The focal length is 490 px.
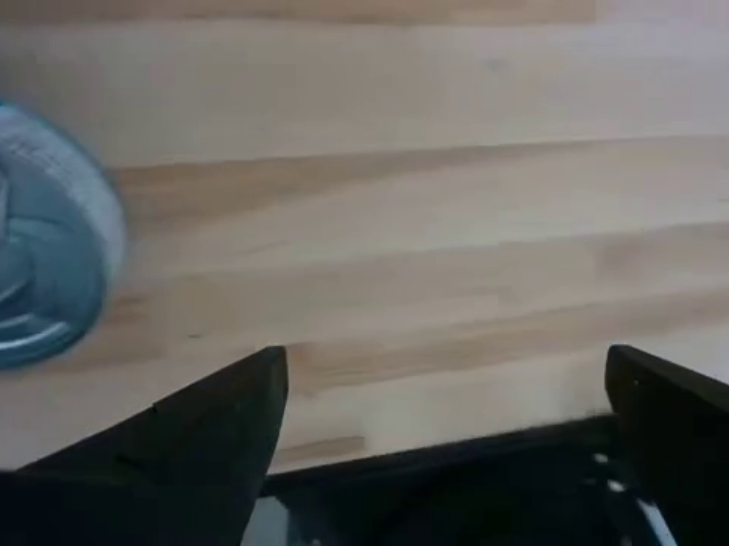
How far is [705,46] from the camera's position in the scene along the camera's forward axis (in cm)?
18.2

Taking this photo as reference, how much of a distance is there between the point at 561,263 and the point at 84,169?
198 mm

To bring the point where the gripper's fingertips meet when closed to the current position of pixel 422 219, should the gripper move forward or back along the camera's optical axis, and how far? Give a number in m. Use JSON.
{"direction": "forward", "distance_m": 0.099}

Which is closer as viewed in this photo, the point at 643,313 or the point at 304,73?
the point at 304,73

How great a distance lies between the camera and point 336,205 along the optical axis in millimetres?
198

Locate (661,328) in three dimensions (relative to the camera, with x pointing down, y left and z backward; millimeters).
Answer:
(32, -173, -272)

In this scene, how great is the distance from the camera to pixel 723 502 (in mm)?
69

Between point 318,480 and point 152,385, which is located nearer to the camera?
point 152,385

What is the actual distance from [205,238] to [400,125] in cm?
8.7

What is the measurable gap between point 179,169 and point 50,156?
41 millimetres

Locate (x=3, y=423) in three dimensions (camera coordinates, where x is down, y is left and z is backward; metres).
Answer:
(0.069, 0.164, -0.236)

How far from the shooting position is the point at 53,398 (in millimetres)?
232

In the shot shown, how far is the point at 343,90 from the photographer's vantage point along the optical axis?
6.83 inches

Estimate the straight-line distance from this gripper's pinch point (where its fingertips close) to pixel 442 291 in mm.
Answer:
125

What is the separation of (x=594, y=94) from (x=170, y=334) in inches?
8.00

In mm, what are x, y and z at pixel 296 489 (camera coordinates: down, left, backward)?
(129, 40, -295)

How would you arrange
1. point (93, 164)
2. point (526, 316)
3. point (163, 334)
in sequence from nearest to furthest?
point (93, 164) < point (163, 334) < point (526, 316)

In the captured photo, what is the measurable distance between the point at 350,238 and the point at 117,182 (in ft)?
0.286

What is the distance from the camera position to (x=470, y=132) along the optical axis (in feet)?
0.618

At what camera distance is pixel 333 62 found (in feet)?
0.551

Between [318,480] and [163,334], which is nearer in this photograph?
[163,334]

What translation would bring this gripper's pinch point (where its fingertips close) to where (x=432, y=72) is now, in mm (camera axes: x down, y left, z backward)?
(-92, -5, -66)

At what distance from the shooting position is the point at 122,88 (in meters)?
0.164

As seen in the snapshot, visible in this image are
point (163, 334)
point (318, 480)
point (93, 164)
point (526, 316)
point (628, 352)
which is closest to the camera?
point (628, 352)

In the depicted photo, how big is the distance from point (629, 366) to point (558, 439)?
0.810 feet

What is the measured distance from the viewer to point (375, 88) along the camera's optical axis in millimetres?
175

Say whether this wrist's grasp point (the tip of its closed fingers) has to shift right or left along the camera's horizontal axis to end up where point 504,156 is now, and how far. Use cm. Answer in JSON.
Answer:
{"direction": "right", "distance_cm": 3.8}
